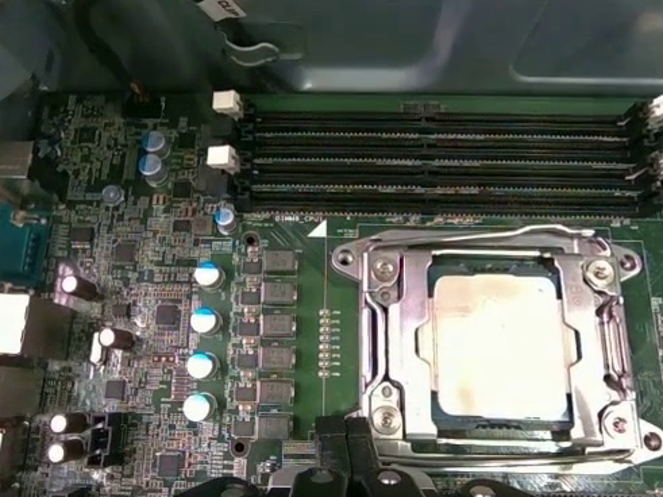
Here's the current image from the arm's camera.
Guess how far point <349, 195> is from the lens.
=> 0.184 m.
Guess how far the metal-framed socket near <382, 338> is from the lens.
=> 0.170 m.
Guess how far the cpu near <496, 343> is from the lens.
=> 0.166 m.
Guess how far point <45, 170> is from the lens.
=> 0.172 m.
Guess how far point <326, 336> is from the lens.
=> 0.174 m.
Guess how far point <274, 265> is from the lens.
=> 0.173 m.
